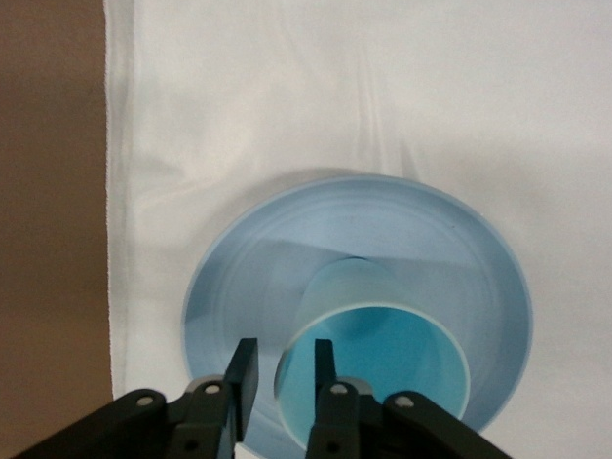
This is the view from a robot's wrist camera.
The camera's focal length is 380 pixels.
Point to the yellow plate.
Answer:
No yellow plate in view, so I can't say.
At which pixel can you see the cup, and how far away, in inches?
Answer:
(383, 346), 9 inches
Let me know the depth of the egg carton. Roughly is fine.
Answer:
I don't see an egg carton.
